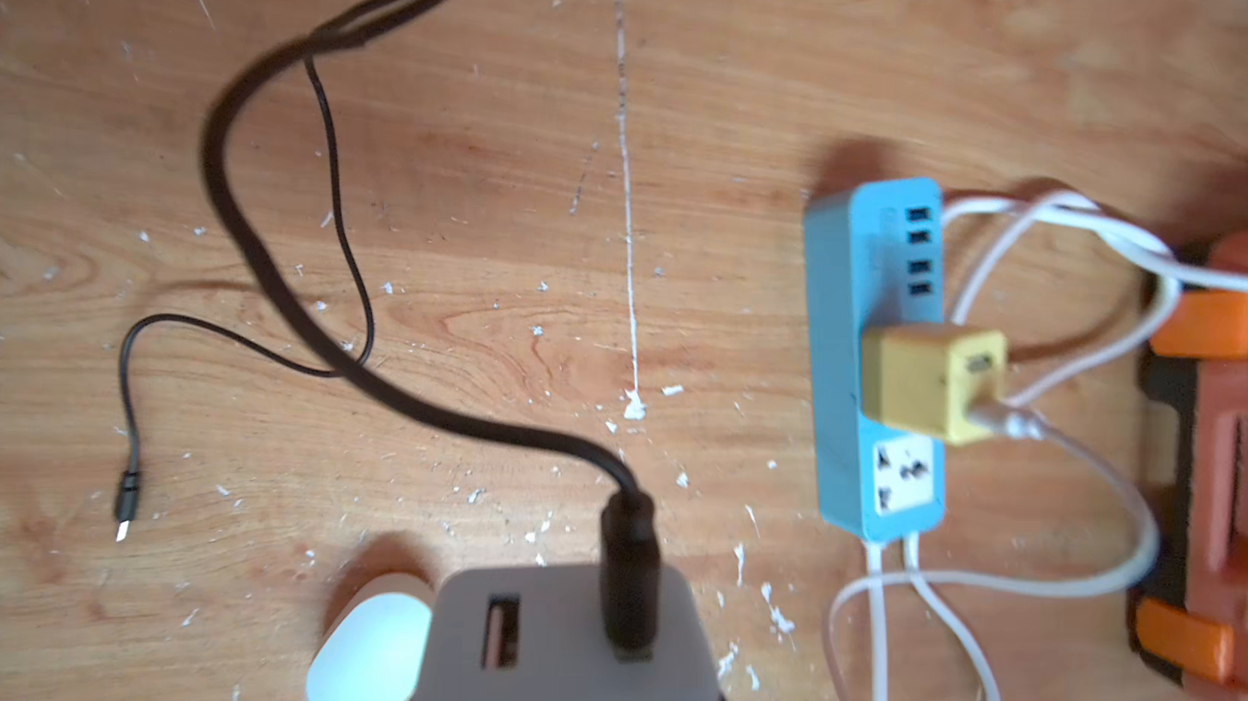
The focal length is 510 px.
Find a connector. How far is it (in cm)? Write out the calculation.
Position in the image: (129, 487)
Edge pixels: (121, 540), (130, 470)
Apparent span = √((130 - 121)² + (540 - 470)²) = 71 px
Real span ≈ 2.8 cm
Depth = focal length × real span / apparent span = 510 × 2.8 / 71 = 20.1 cm
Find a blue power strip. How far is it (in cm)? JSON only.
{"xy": [872, 230], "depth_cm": 22.6}
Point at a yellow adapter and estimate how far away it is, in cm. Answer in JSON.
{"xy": [932, 368], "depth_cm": 19.8}
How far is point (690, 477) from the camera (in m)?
0.255
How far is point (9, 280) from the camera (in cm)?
18.2
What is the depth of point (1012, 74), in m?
0.267
